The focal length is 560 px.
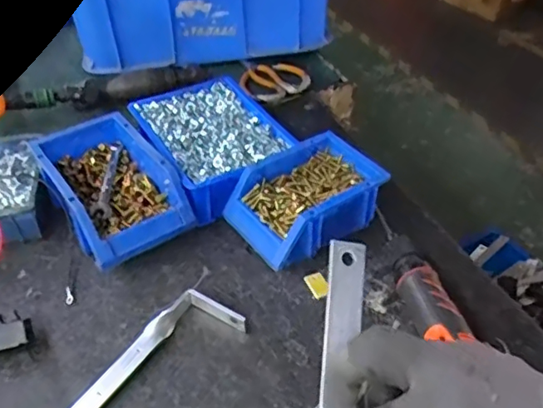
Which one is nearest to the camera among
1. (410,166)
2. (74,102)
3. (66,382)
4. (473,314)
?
(66,382)

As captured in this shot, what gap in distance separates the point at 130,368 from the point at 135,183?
22.0 cm

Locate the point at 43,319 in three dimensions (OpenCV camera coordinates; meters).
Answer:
(-0.222, 0.112, 0.546)

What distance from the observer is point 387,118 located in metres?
2.274

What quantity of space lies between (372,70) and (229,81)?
1.994 metres

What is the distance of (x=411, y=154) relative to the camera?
2.098m

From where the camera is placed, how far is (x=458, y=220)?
6.510 feet

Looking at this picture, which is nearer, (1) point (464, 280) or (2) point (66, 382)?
(2) point (66, 382)

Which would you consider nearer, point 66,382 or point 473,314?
point 66,382

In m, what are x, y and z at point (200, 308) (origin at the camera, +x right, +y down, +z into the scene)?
(-0.069, 0.102, 0.549)

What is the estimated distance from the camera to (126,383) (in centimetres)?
49.6

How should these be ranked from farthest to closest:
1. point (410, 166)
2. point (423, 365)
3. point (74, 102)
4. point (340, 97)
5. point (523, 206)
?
1. point (410, 166)
2. point (523, 206)
3. point (340, 97)
4. point (74, 102)
5. point (423, 365)

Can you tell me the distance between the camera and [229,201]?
24.65 inches

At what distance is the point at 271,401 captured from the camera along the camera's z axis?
0.479 metres

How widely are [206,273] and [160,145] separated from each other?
0.164m

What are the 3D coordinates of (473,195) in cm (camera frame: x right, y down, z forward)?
(71.7, -3.1, 199.0)

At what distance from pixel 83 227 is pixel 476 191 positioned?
1.697 metres

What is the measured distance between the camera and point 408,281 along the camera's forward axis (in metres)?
0.536

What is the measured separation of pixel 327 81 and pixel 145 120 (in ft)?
1.104

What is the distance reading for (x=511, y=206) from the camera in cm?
192.0

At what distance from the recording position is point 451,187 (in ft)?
6.676

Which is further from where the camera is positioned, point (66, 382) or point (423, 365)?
point (66, 382)

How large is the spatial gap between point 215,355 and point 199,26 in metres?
0.543
